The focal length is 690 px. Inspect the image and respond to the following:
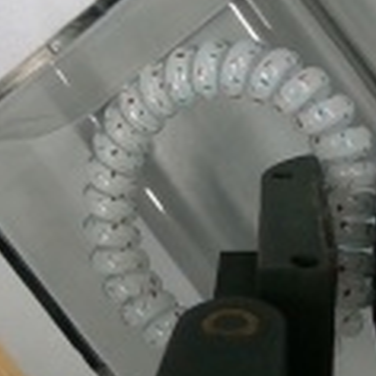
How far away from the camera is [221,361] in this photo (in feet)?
0.212

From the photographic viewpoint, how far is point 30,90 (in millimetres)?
112

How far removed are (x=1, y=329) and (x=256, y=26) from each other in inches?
3.42

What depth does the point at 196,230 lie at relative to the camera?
14.7cm

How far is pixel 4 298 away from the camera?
15.9 cm

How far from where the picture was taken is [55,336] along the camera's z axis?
15.8 centimetres

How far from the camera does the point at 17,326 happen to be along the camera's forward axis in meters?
0.160

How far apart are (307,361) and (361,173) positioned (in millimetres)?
29

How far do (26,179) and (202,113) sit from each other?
0.131 feet

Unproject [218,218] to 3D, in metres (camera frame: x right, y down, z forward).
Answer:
(0.007, 0.006, 0.145)

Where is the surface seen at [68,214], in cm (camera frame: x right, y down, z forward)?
(-2.5, 0.6, 15.2)

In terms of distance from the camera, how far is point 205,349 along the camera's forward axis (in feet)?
0.218

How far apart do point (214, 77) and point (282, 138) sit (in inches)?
2.03

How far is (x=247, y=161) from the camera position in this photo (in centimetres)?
14.2
